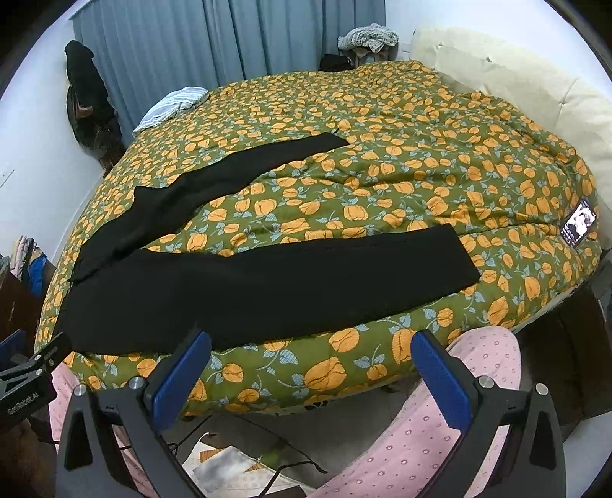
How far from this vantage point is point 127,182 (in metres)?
0.634

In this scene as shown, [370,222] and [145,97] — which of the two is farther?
[145,97]

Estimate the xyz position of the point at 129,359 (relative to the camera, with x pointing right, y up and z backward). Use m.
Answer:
(-0.289, -0.154, -0.276)

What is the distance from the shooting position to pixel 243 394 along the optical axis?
0.272 m

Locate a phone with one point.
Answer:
(578, 223)

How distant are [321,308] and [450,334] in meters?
0.197

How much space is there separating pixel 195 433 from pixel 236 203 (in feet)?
2.540

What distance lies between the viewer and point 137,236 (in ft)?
1.378

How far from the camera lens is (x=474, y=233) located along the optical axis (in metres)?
0.385

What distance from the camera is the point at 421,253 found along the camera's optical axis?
361 millimetres

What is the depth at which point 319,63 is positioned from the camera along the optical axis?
171.3 cm

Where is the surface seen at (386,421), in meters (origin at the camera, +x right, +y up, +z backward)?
(0.248, -0.504, -0.603)

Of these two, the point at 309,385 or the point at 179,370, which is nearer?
the point at 179,370

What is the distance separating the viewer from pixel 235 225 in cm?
43.6

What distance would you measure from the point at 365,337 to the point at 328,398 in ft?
0.349

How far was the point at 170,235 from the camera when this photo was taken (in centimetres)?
44.7

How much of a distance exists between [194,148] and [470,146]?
3.018 feet

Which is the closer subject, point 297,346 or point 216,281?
point 297,346
